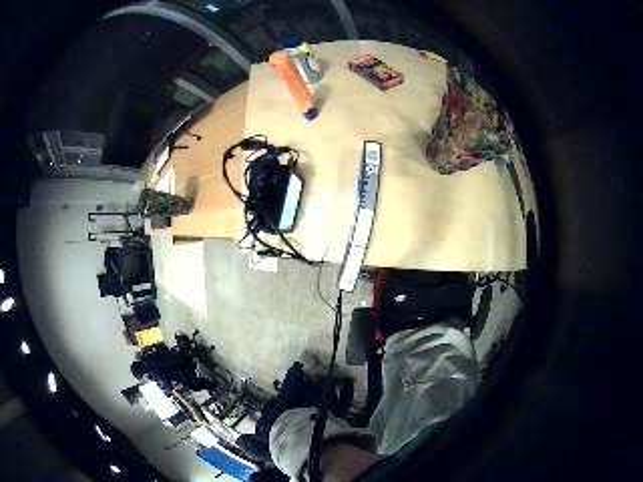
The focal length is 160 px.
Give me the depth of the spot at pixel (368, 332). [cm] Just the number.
46.3
